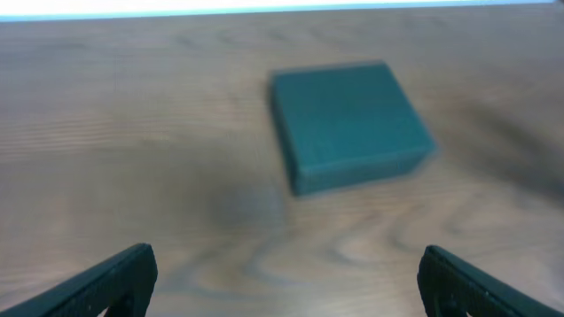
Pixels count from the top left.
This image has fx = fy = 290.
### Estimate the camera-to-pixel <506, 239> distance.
around 42.3 cm

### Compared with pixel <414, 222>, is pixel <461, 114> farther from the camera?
yes

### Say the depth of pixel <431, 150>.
around 39.9 cm

